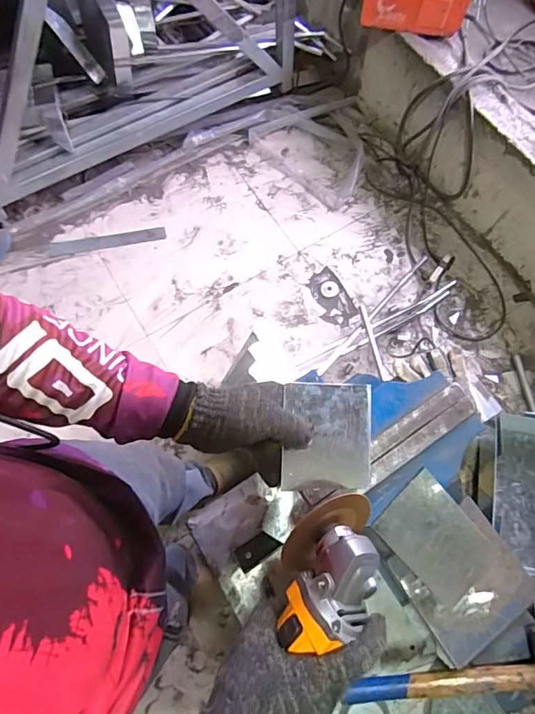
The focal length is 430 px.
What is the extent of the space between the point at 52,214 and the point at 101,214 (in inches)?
6.46

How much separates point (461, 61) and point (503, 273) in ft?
2.25

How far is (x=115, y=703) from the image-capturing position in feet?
1.39

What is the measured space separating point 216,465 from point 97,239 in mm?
910

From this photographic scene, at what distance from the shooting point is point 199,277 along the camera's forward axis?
152.3cm

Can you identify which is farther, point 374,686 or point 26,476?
point 374,686

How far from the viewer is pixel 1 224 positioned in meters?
1.53

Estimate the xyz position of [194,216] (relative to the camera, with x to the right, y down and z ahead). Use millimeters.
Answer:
(-261, -513, 1602)

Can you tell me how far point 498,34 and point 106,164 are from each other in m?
1.43

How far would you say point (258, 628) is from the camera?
395 mm

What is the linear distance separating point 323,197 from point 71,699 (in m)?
1.58

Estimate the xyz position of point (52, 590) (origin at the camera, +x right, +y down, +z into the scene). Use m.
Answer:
(-0.143, 0.157, 0.309)

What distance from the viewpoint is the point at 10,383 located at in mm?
360

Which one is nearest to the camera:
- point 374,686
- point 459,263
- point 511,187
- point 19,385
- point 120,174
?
point 19,385

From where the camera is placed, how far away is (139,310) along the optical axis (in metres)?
1.49

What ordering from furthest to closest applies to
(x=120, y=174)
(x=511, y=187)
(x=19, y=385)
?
1. (x=120, y=174)
2. (x=511, y=187)
3. (x=19, y=385)

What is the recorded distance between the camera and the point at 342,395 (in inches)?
18.33

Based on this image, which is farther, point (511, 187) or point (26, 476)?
point (511, 187)

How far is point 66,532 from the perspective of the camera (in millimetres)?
352

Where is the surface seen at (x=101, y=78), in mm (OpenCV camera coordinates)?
(-551, -936, 1488)

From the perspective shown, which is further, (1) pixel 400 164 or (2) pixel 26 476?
(1) pixel 400 164

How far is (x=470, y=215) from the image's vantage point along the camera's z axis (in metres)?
1.48

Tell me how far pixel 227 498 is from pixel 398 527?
34.1cm
